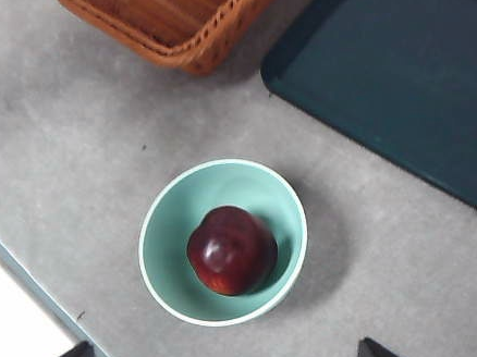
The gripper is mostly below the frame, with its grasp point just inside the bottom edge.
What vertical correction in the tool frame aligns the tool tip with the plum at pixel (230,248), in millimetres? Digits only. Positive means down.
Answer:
52
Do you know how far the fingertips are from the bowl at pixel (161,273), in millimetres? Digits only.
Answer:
232
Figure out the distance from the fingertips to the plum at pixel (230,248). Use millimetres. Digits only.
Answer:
203
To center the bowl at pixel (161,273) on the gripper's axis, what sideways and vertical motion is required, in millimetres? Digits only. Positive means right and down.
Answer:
[-46, 79]
